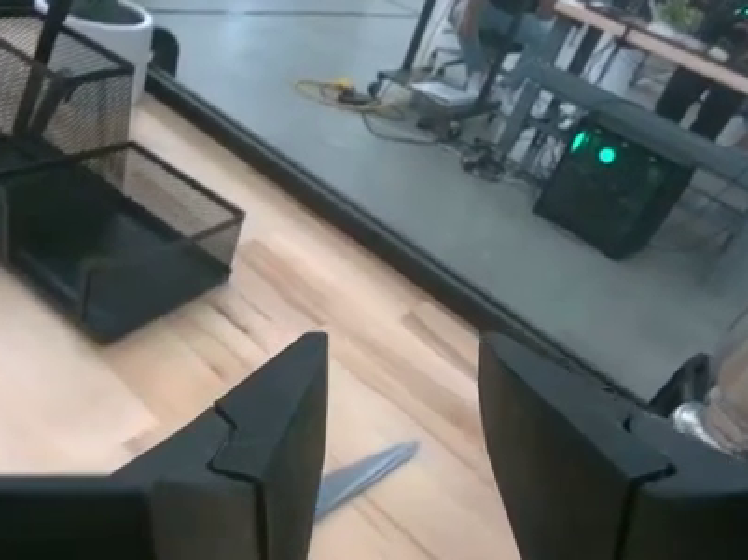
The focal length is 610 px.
The remaining forward travel before the fingers are even with the black pen near (43, 77) is 27 centimeters.
Relative to where the jaws point in the wrist view, the black pen near (43, 77) is 3 centimeters up.
In this image, the black pen near (43, 77) sits on the gripper's left.
